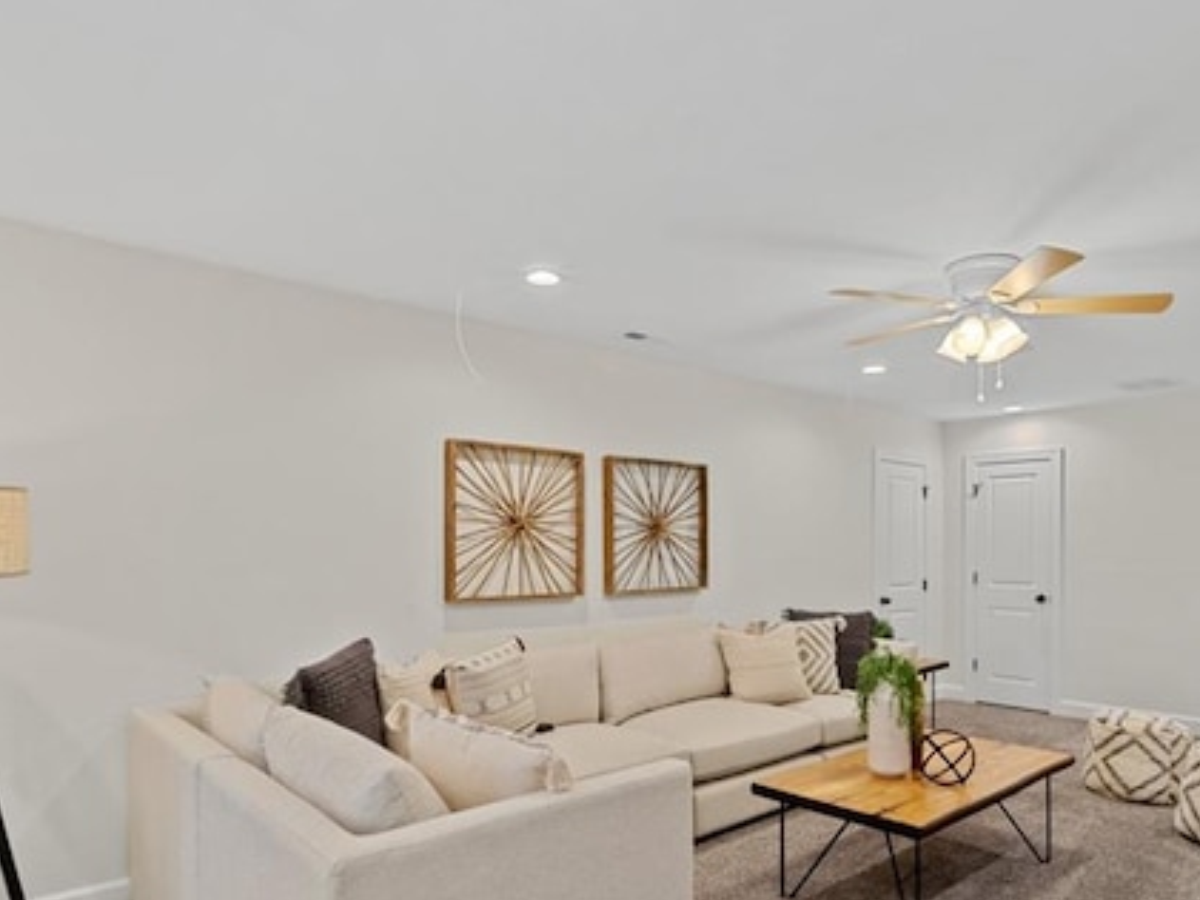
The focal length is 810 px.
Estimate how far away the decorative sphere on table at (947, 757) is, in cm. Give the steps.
Opposite edges: (917, 758), (977, 758)
Physical span ≈ 24.8 cm
Span in the image = 977 - 917 = 60 px
Distance from the camera = focal length * physical span / span in the image = 810 * 24.8 / 60 = 334.8 cm
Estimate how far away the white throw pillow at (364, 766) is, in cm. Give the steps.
Opposite edges: (270, 714), (442, 816)
Physical span ≈ 43.8 cm
Span in the image = sqrt((442 - 270)^2 + (816 - 714)^2) = 200 px
Distance from the camera = focal length * physical span / span in the image = 810 * 43.8 / 200 = 177.4 cm
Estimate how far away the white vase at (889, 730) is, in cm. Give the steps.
Opposite edges: (889, 684), (889, 778)
Physical span ≈ 36.3 cm
Span in the image = 778 - 684 = 94 px
Distance from the camera = focal length * physical span / span in the image = 810 * 36.3 / 94 = 312.8 cm
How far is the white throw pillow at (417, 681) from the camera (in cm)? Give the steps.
Opposite edges: (379, 668), (443, 667)
Physical span ≈ 24.6 cm
Span in the image = sqrt((443 - 379)^2 + (668 - 667)^2) = 64 px
Distance from the camera = focal length * physical span / span in the image = 810 * 24.6 / 64 = 311.3 cm
